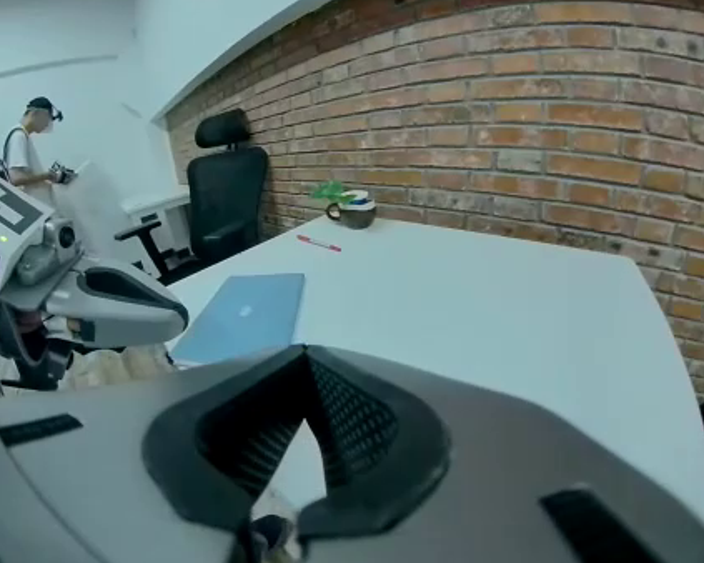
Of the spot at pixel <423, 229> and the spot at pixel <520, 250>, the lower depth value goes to the spot at pixel <520, 250>.
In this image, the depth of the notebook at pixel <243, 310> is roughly 37.1 cm.
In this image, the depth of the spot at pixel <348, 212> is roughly 62.2 cm.
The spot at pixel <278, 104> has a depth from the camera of 84.9 cm.
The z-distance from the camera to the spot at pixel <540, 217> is 56.6 cm.
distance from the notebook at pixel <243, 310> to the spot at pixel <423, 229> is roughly 46.4 cm
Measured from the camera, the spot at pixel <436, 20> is 43.2 cm away.
